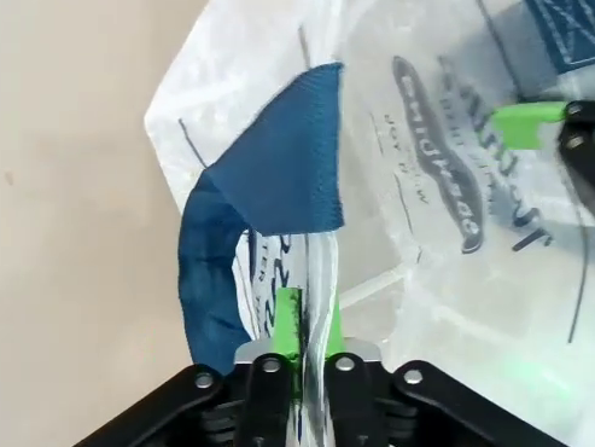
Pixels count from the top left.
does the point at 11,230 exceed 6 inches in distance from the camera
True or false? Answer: true
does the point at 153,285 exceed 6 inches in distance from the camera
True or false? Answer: true
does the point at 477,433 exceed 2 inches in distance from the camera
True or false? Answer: true
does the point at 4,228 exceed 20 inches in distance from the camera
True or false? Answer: false
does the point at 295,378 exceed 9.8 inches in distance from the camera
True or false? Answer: false
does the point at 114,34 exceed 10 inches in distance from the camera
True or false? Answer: true
